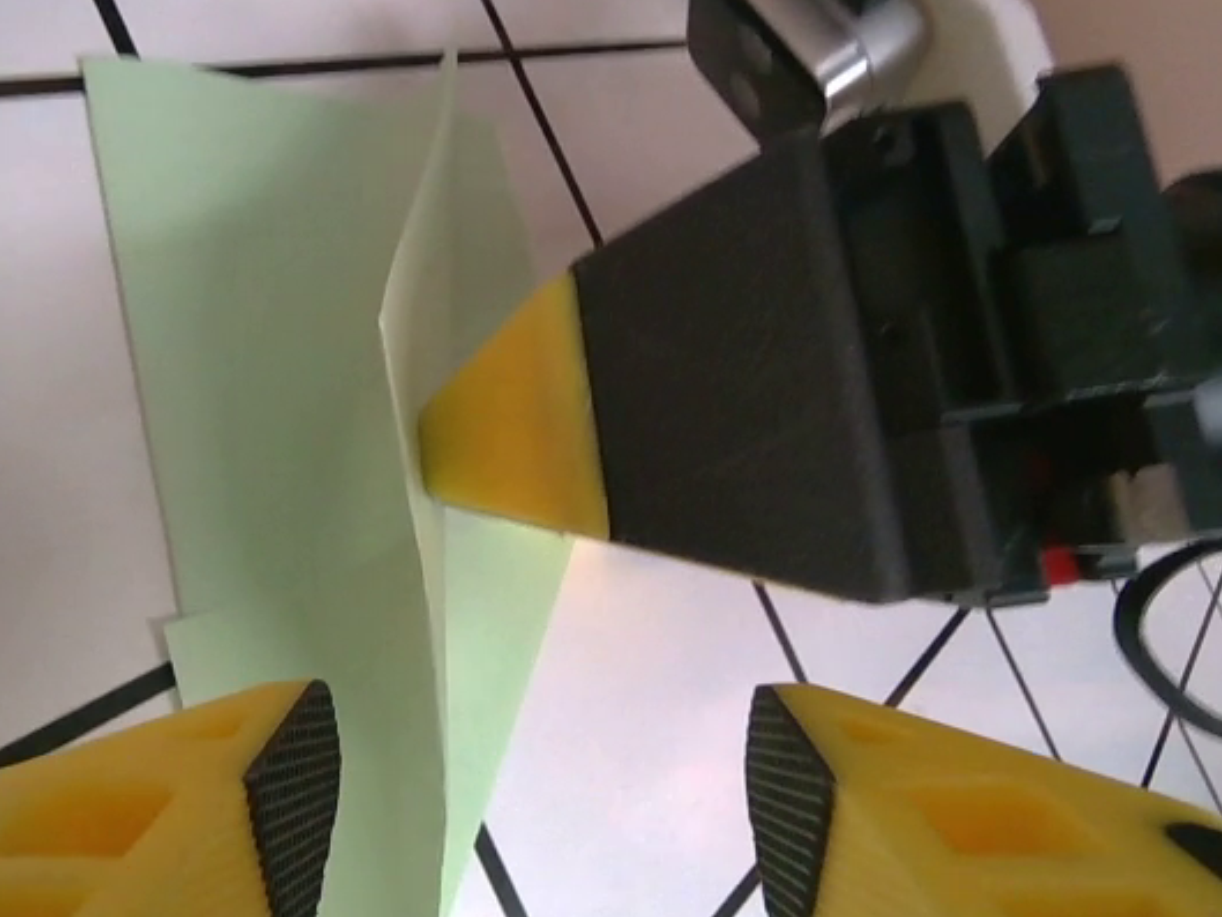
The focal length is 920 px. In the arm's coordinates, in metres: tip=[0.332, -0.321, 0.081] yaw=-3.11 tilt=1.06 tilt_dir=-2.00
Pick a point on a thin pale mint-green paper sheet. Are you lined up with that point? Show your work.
Thin pale mint-green paper sheet: pixel (319, 252)
Where the gripper would land if it went straight down: (260, 752)
Gap right in the picture ≈ -0.002 m
Gap up in the picture ≈ 0.092 m
Picture right, in the arm's axes = (cos(yaw), sin(yaw)) = (cos(-3.11), sin(-3.11)) = (-1.000, -0.032)
Picture up, in the arm's axes = (-sin(yaw), cos(yaw)) = (0.032, -1.000)
Move = gap right * picture right + gap up * picture up = -0.002 * (-1.000, -0.032) + 0.092 * (0.032, -1.000) = (0.005, -0.092) m
Goal = tip + move = (0.332, -0.321) + (0.005, -0.092) = (0.337, -0.413) m
Distance to move = sqrt(0.005^2 + (-0.092)^2) = 0.092 m
Lined up (within 0.02 m)? 0.092 >= 0.02, so no
